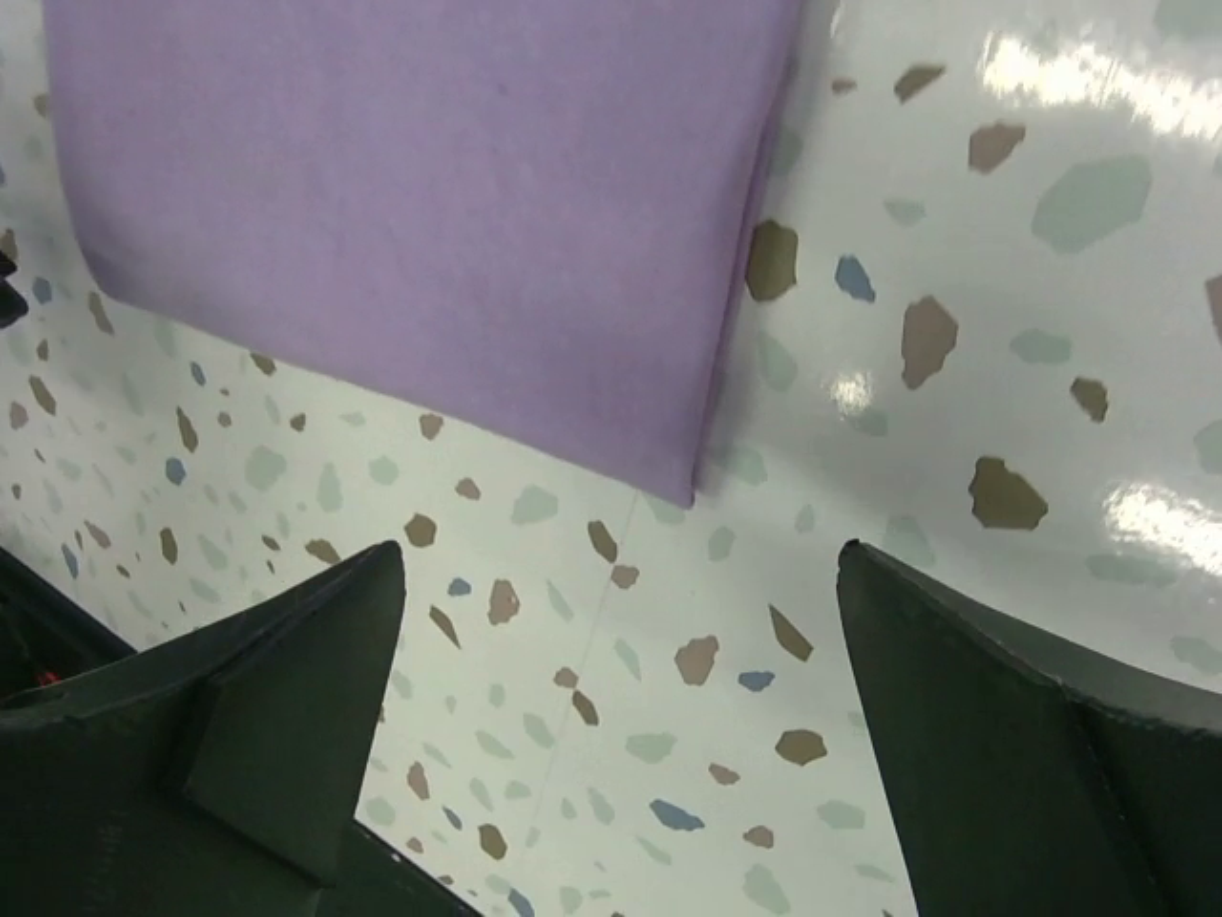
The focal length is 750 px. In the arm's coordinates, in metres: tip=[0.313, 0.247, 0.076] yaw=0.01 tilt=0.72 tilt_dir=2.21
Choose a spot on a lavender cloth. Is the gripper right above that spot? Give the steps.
Lavender cloth: pixel (468, 209)
Going straight down, the gripper lands at: (729, 472)
Gap right in the picture ≈ -0.079 m
Gap up in the picture ≈ 0.068 m
Picture right, in the arm's axes = (cos(yaw), sin(yaw)) = (cos(0.01), sin(0.01)) = (1.000, 0.010)
Picture up, in the arm's axes = (-sin(yaw), cos(yaw)) = (-0.010, 1.000)
Move = gap right × picture right + gap up × picture up = -0.079 × (1.000, 0.010) + 0.068 × (-0.010, 1.000) = (-0.080, 0.067) m
Goal = tip + move = (0.313, 0.247) + (-0.080, 0.067) = (0.233, 0.314) m
Length of the move = √((-0.080)² + 0.067²) = 0.104 m
Lined up (within 0.02 m)? 0.104 ≥ 0.02, so no
